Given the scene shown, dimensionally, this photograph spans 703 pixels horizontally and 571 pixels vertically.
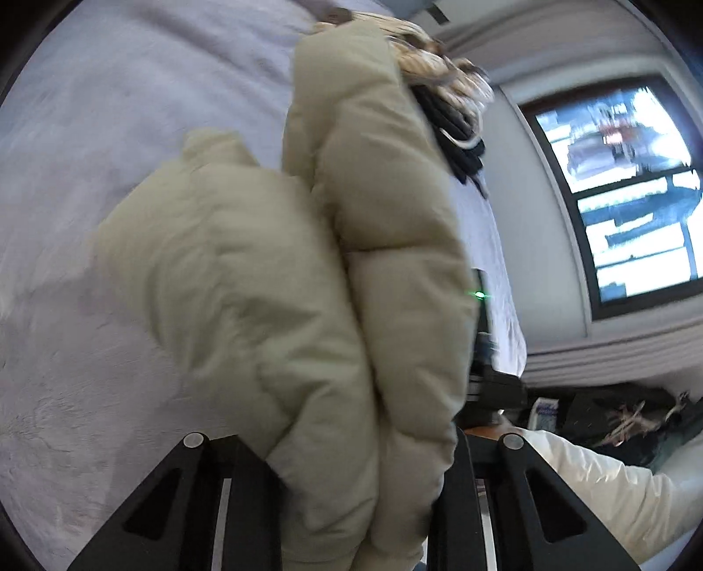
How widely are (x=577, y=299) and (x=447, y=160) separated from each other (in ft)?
3.60

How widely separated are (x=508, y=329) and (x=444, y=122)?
2.003ft

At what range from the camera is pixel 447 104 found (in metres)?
0.53

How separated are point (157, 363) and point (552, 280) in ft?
5.07

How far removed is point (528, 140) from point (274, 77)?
1.44 m

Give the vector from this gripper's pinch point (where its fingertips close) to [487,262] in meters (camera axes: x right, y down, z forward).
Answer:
(0.369, -0.139, 0.555)

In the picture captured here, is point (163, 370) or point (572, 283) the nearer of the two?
point (163, 370)

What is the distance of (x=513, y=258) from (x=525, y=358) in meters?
0.69

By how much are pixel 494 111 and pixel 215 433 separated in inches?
70.21

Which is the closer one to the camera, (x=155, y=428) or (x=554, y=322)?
(x=155, y=428)

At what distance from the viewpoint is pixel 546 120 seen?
1.07 m

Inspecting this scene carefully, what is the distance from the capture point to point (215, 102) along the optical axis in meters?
0.20

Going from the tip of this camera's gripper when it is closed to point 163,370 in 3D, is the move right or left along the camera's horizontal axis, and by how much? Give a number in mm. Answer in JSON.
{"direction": "left", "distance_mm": 134}

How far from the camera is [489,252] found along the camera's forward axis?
2.380 feet

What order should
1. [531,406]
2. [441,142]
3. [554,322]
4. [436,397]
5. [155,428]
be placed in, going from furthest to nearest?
[554,322], [531,406], [441,142], [155,428], [436,397]

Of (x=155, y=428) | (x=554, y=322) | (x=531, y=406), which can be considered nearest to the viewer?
(x=155, y=428)

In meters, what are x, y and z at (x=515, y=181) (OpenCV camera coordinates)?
(0.849, -0.625, 1.149)

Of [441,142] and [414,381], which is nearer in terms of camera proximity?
[414,381]

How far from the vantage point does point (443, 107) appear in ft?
1.69

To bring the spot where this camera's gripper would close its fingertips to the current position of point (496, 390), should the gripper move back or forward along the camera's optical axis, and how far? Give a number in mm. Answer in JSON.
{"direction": "forward", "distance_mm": 61}

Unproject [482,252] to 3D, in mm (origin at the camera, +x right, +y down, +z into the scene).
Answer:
(351, -129, 676)

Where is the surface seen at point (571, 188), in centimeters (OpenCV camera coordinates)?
(122.8, -62.7, 106.9)

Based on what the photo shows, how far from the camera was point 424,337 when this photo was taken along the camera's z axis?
0.06 metres

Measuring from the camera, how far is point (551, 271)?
113.7 cm

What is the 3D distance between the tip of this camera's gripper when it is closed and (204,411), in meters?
0.12

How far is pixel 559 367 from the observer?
1003mm

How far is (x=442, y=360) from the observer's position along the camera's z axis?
0.06 metres
